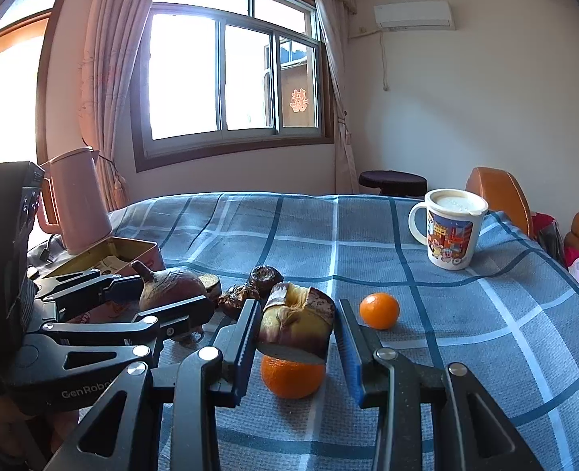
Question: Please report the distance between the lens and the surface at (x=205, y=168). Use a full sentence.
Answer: Relative to the camera, the surface at (x=205, y=168) sits at a depth of 55.2 inches.

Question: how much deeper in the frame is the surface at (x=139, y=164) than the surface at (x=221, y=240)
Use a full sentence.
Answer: In this image, the surface at (x=139, y=164) is behind the surface at (x=221, y=240) by roughly 26.7 inches.

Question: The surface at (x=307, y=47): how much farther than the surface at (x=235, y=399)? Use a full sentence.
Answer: The front-to-back separation from the surface at (x=235, y=399) back to the surface at (x=307, y=47) is 70.6 inches.

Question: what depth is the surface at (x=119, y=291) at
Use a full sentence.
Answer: In this image, the depth of the surface at (x=119, y=291) is roughly 5.7 inches.

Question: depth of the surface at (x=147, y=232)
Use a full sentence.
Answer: The camera sees the surface at (x=147, y=232) at a depth of 18.0 inches.

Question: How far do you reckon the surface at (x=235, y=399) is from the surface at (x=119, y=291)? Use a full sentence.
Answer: The segment joining the surface at (x=235, y=399) and the surface at (x=119, y=291) has a length of 5.3 inches.

